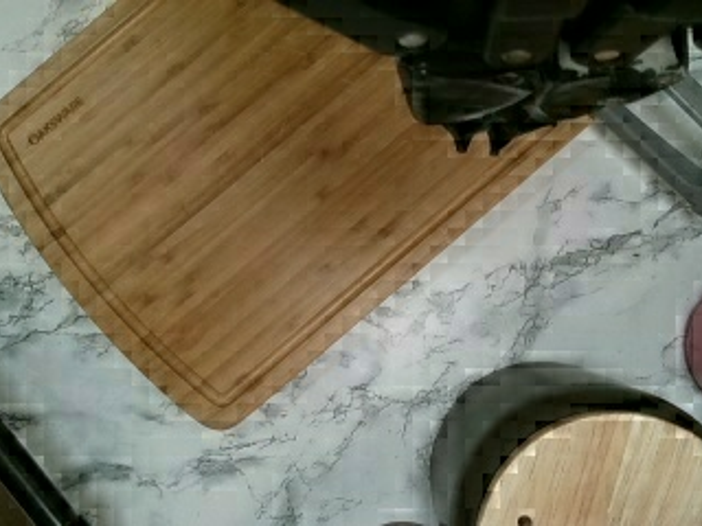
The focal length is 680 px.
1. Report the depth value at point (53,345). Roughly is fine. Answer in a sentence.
I'd say 50 centimetres.
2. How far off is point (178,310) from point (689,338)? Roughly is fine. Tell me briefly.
Somewhere around 36 centimetres.
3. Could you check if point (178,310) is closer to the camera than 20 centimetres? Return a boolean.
false
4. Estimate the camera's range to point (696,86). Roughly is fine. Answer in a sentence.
It's 42 centimetres away.
